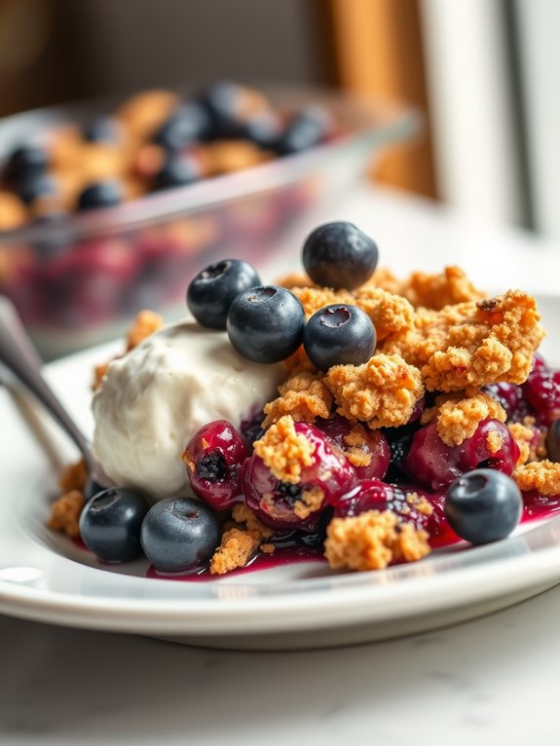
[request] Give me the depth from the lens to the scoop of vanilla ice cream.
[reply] 34.7 cm.
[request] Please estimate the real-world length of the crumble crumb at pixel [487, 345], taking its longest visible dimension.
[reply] 2.7 cm.
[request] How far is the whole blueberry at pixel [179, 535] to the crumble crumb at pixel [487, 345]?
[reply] 7.2 cm.
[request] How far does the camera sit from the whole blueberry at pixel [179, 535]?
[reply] 32.9 cm.
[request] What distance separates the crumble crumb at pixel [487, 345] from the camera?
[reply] 32.9 cm.
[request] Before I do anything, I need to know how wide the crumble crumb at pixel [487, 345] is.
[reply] 1.9 cm.
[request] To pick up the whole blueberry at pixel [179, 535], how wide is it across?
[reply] 1.6 cm.
